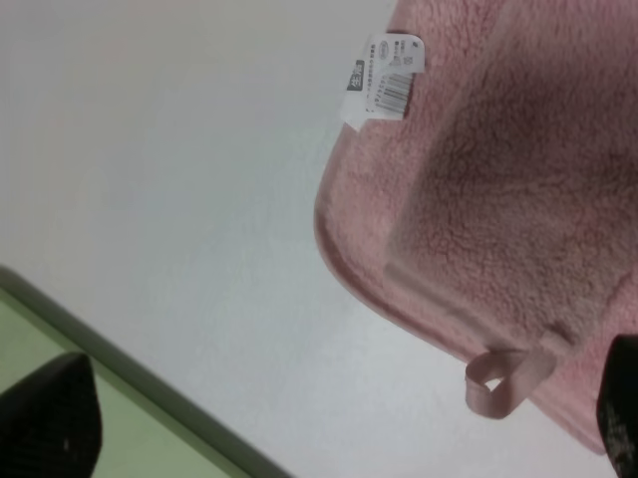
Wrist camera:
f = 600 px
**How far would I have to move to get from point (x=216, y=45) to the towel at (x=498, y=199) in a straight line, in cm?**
13.7 cm

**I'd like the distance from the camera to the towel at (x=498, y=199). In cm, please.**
19.6 cm

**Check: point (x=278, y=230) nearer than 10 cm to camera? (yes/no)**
no

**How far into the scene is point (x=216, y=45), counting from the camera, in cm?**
25.8 cm

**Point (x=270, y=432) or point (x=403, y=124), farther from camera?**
point (x=270, y=432)

